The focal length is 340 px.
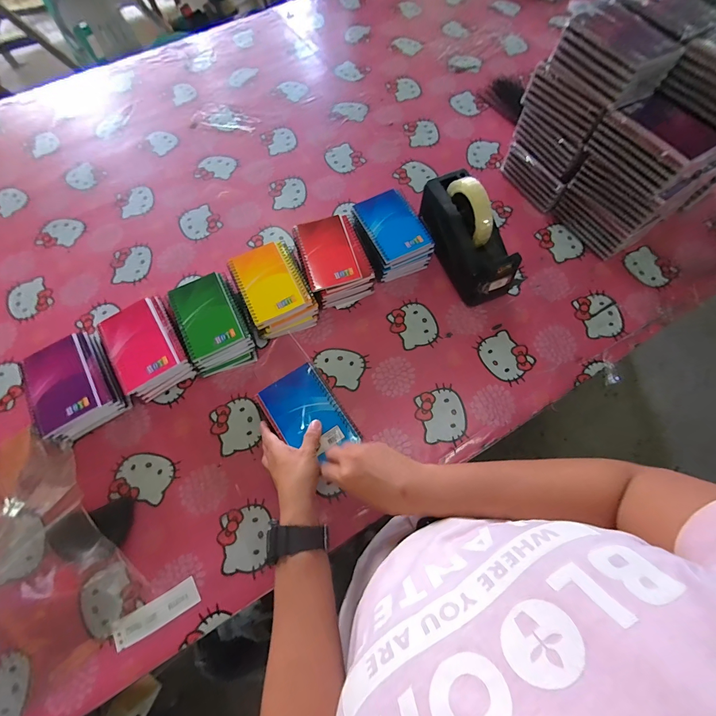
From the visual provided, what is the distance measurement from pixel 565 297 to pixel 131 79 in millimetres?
1093

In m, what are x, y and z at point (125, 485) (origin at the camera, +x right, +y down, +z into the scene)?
(-0.331, 0.182, 0.481)

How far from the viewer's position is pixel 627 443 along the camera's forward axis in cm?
140.0

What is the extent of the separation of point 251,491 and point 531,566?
37.2cm

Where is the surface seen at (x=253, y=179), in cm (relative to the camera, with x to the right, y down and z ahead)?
(-21.0, -36.0, 68.0)

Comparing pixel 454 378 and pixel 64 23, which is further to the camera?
pixel 64 23

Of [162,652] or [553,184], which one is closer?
[162,652]

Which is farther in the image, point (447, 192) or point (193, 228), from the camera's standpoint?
point (193, 228)

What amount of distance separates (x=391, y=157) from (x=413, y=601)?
29.28 inches

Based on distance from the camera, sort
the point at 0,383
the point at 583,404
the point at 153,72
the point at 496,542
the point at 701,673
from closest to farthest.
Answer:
the point at 701,673, the point at 496,542, the point at 0,383, the point at 153,72, the point at 583,404

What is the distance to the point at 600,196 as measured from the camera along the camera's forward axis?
547 millimetres

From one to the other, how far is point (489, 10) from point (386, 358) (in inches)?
39.90

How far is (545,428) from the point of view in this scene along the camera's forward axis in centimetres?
144.0

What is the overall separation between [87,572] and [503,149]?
0.990 metres

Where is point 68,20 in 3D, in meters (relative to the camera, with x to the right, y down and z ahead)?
(-1.434, -1.670, 1.671)

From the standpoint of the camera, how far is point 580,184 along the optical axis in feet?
1.848

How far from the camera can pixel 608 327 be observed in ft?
1.801

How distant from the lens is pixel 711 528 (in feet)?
0.728

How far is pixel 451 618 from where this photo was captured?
20.7 centimetres

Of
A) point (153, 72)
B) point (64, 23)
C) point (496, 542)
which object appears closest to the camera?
point (496, 542)

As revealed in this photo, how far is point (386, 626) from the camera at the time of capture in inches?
8.89

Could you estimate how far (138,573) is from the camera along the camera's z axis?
43.6 centimetres

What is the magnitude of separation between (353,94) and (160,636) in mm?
1040
